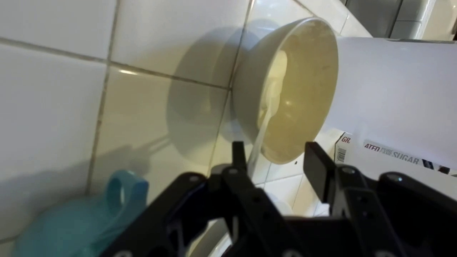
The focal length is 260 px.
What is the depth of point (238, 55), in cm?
23.7
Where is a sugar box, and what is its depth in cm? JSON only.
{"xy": [385, 160], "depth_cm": 25.7}
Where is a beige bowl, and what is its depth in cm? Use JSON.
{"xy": [250, 81], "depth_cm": 19.4}
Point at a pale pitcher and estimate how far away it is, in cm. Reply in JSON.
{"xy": [71, 223], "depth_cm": 13.5}
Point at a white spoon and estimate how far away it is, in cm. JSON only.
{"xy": [272, 101], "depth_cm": 26.8}
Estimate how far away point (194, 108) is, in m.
0.221
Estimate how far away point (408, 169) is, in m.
0.245
